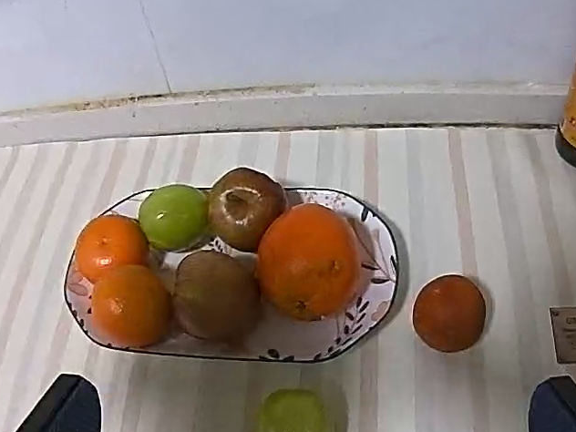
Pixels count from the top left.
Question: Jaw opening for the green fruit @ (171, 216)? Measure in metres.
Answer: Around 0.057 metres

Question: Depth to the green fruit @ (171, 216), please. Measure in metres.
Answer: Around 0.440 metres

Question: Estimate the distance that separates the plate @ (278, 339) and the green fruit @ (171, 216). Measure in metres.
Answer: Around 0.129 metres

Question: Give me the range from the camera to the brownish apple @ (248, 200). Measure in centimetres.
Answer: Around 42.7 centimetres

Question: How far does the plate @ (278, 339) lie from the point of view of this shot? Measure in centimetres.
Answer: Around 41.2 centimetres

